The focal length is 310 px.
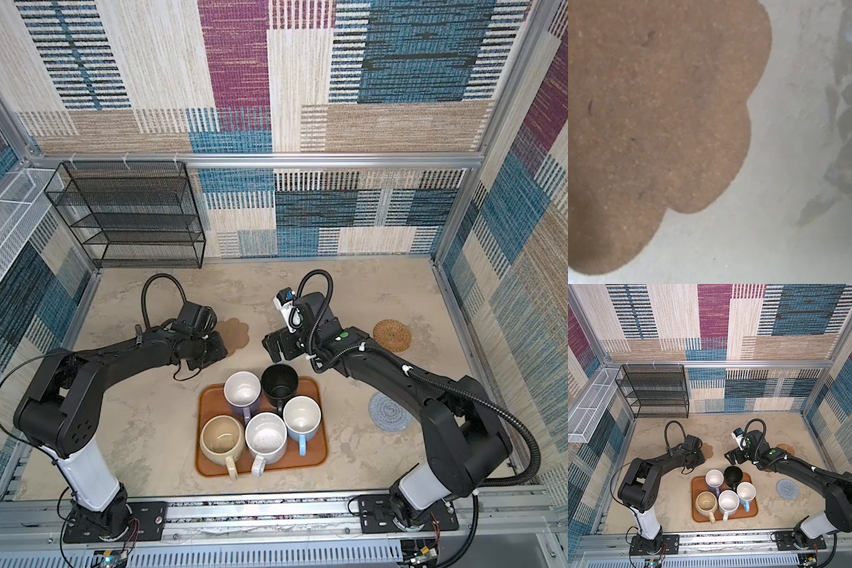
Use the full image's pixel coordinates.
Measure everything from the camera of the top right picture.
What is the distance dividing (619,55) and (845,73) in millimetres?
141

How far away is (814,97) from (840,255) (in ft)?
0.333

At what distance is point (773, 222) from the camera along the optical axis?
183 millimetres

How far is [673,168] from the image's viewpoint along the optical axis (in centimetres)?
12.3

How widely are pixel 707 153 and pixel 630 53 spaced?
52 millimetres

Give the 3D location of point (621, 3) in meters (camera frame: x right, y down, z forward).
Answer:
(-0.028, -0.043, 0.097)

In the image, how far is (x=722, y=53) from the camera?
0.131 m

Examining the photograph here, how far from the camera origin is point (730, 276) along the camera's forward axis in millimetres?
168

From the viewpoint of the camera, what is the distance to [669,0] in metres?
0.110

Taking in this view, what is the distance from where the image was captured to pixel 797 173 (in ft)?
0.622

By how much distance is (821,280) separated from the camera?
0.741 ft

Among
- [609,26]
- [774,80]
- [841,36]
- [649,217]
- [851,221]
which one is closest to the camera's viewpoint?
[609,26]

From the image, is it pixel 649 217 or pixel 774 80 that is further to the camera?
pixel 774 80

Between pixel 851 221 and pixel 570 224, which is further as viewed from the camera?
pixel 851 221

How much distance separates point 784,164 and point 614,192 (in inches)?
3.91

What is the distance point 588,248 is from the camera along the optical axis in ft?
0.336

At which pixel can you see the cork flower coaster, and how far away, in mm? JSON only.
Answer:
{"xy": [602, 74], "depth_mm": 96}

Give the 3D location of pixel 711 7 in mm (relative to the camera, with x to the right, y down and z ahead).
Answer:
(0, -47, 124)
